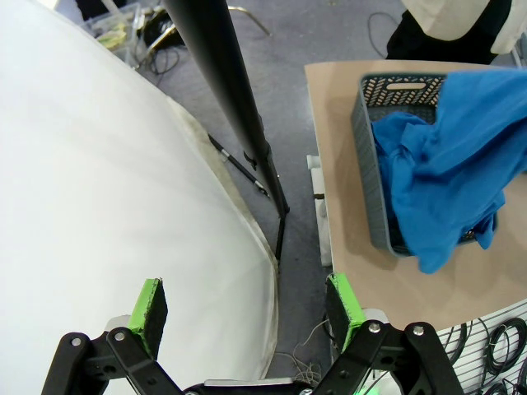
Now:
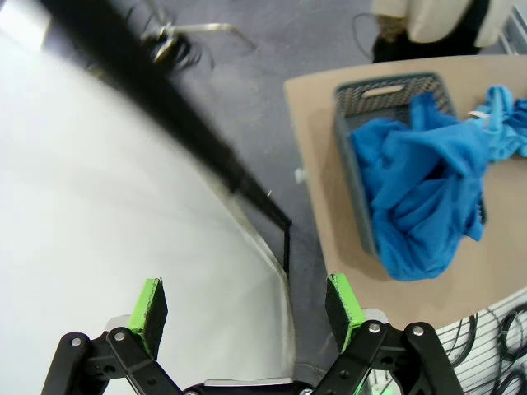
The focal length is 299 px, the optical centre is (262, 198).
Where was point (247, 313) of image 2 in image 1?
[240, 298]
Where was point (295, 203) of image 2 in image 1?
[292, 192]
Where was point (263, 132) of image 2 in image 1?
[268, 118]
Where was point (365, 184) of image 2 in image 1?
[382, 175]
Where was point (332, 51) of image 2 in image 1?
[345, 45]
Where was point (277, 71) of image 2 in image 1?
[288, 58]
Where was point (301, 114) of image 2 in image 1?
[320, 100]
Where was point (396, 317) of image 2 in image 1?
[395, 316]
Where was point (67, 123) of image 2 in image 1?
[76, 83]
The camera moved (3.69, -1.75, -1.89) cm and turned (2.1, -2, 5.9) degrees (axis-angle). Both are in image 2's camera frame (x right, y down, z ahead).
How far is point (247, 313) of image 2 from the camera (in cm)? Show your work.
Same point in image 1: (240, 298)
Lens distortion: too large to triangulate
Depth ≈ 76.8 cm
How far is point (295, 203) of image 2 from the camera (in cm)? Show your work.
Same point in image 1: (292, 192)
Lens distortion: small
Without the rotation = (292, 192) rotated by (-2.1, 2, -5.9) degrees = (302, 199)
Disparity in x = 302 - 295 = 7 px, too small to triangulate
Depth ≈ 146.9 cm
